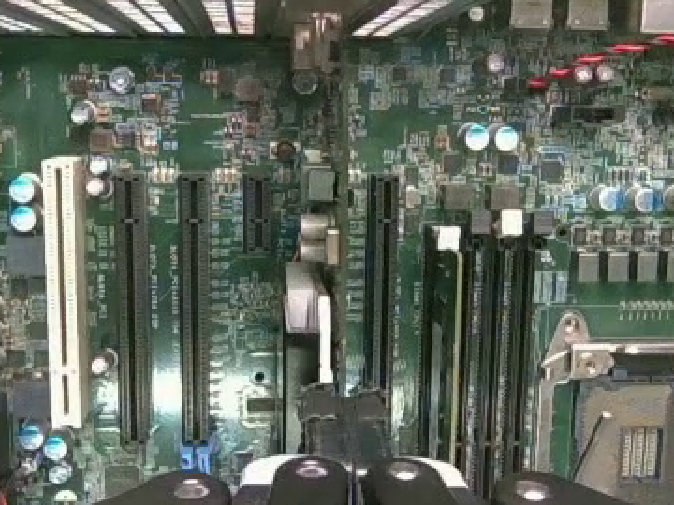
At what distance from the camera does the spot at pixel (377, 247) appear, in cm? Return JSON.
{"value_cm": 24.0}
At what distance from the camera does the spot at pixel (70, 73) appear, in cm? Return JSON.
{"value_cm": 22.6}
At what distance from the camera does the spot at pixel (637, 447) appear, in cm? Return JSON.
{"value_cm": 27.1}
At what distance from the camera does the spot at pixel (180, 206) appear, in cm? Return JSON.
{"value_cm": 23.7}
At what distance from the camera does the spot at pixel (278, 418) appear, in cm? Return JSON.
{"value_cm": 25.5}
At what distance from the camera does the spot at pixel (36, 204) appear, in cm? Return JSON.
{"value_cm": 22.9}
